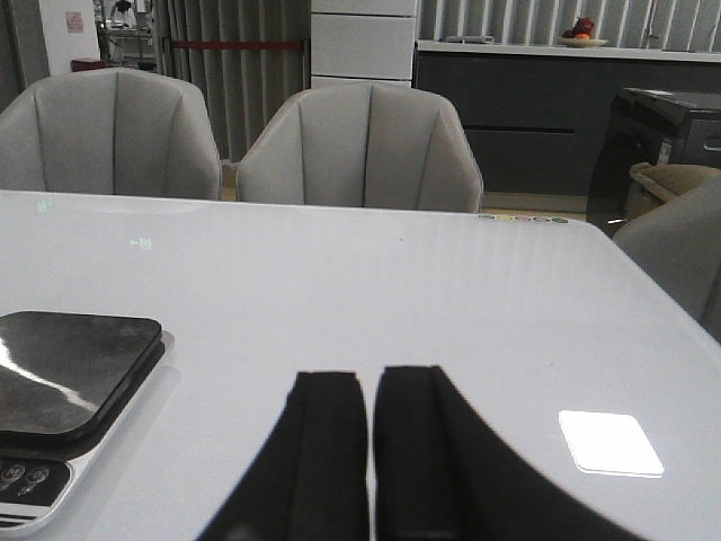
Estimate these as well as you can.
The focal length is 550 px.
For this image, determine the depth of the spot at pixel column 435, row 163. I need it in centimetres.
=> 108.5 centimetres
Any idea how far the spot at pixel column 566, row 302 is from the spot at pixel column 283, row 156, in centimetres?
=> 68.5 centimetres
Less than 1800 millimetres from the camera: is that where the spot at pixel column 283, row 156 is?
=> Yes
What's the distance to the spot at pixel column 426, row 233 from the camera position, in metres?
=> 0.787 metres
